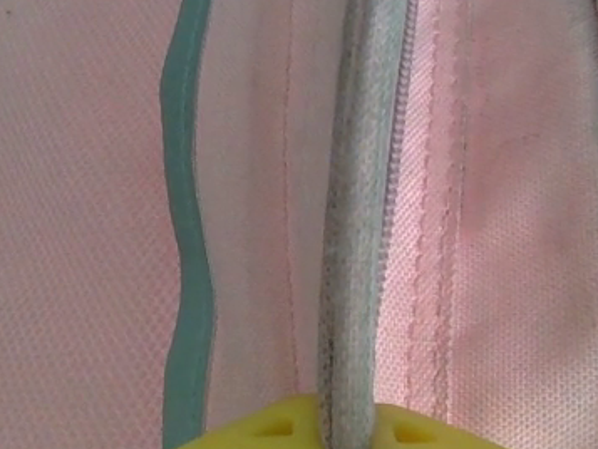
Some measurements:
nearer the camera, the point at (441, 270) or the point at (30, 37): the point at (441, 270)
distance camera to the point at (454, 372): 11 centimetres
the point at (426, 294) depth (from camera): 11 centimetres
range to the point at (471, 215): 12 centimetres
